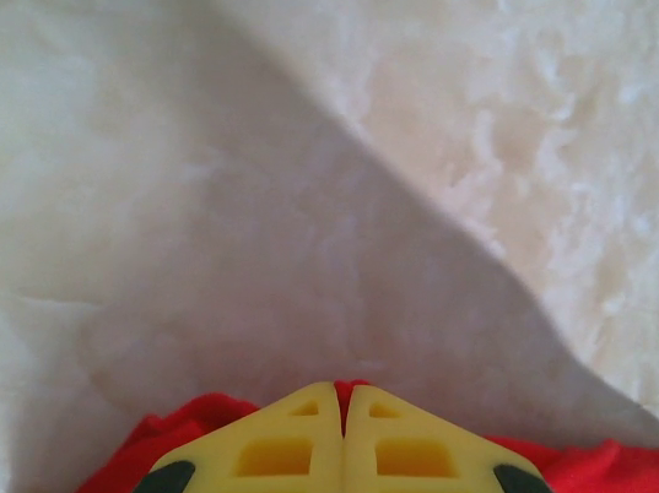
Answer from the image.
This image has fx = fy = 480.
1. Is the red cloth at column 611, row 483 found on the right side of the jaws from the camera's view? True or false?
true
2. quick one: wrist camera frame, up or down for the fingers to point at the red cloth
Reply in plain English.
In the gripper's camera frame, the direction toward the red cloth is down.
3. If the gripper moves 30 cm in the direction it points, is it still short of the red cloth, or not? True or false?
false
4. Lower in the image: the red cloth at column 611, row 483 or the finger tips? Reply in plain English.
In the image, the red cloth at column 611, row 483 appears lower than the finger tips.
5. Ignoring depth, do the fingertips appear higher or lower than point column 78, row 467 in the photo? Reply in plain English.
In the photo, the fingertips appear higher than point column 78, row 467.
